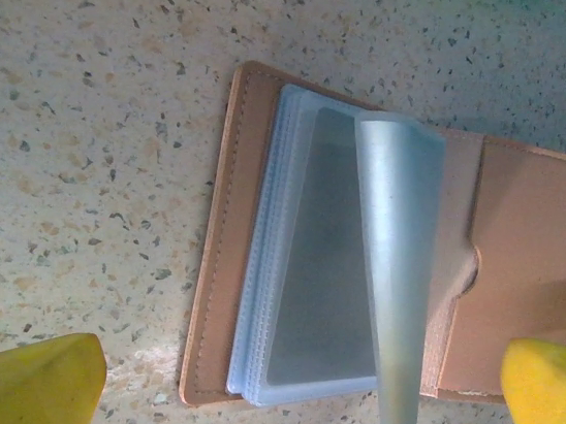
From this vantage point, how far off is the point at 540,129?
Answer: Looks like 19.0 cm.
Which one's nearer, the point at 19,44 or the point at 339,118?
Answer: Should be the point at 19,44.
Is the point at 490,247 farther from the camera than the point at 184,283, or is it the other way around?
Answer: It's the point at 490,247.
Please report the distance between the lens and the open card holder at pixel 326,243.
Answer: 13.0 cm, roughly.
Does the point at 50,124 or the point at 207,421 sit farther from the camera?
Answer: The point at 207,421 is further away.
